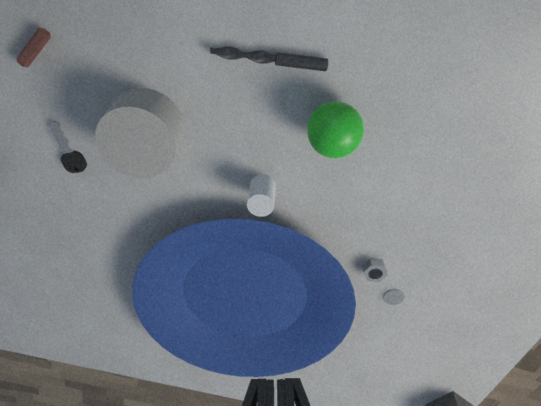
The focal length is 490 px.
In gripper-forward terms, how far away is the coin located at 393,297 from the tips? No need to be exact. 0.26m
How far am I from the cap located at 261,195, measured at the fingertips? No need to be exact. 0.27m
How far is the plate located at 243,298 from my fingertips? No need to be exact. 0.37m
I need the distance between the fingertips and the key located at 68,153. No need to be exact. 0.33m
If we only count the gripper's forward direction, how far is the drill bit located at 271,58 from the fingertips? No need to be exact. 0.27m
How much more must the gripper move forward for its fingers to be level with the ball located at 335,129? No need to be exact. 0.23m
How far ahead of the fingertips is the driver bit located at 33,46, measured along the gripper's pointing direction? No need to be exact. 0.27m
